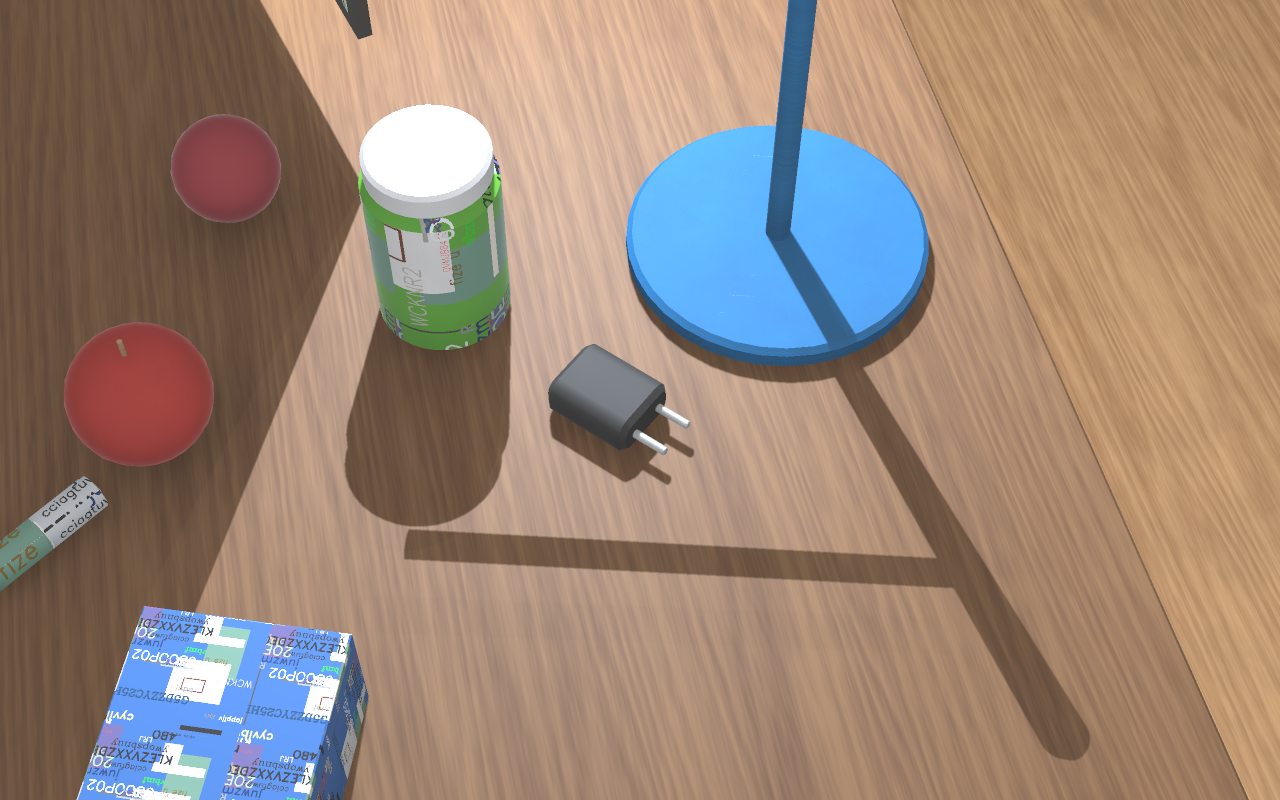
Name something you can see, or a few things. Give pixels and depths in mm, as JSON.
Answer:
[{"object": "jar", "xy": [435, 226], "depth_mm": 823}, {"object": "battery", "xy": [48, 528], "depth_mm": 823}]

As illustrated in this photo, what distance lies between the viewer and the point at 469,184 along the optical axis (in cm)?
81.5

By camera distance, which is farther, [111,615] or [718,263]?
[718,263]

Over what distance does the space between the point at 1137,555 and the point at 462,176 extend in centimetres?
36.2

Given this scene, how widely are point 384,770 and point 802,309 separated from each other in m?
0.312

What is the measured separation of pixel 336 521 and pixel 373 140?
18.1 centimetres

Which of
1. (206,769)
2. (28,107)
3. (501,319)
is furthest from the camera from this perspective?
(28,107)

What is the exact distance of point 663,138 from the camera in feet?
3.250

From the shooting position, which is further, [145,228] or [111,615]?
[145,228]

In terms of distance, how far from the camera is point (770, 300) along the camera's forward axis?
35.71 inches

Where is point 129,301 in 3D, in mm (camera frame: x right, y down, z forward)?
(-265, -51, 922)

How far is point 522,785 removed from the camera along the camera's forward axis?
2.526 feet

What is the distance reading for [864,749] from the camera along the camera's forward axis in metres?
0.781

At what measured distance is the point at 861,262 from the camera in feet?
3.025

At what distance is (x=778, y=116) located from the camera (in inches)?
33.87

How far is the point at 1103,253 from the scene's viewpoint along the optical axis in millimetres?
1955

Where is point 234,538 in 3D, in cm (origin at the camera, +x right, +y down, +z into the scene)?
(-19.2, 6.5, 84.0)

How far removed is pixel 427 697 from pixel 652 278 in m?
0.251
